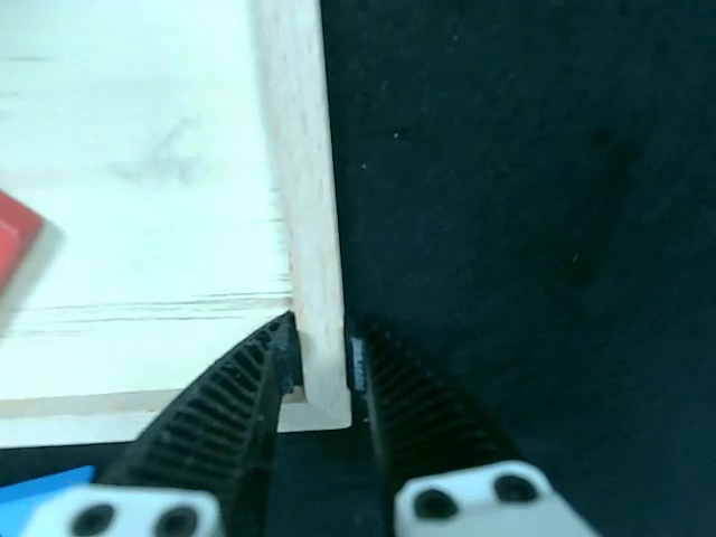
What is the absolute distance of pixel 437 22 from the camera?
9.4cm

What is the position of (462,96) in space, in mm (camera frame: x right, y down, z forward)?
(22, -32, 100)

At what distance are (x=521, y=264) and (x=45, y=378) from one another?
4.94 inches

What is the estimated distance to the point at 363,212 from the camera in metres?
0.110

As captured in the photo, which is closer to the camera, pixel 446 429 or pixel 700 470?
pixel 446 429

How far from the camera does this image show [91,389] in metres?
0.137

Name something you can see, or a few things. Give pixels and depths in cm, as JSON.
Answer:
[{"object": "wooden tray", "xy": [305, 169], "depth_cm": 10.3}]

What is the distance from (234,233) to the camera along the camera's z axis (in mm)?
115

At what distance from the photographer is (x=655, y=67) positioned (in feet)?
0.324

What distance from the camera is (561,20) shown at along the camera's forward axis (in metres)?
0.094

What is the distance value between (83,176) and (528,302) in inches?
4.10

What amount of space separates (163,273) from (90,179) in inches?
1.01

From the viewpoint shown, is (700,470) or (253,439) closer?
(253,439)

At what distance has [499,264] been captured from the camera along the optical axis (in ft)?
0.383

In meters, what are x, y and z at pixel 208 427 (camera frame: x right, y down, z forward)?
(-0.026, 0.030, 0.091)

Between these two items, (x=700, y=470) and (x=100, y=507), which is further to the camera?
(x=700, y=470)

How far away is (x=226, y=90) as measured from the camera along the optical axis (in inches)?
4.00

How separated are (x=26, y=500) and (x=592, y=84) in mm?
177
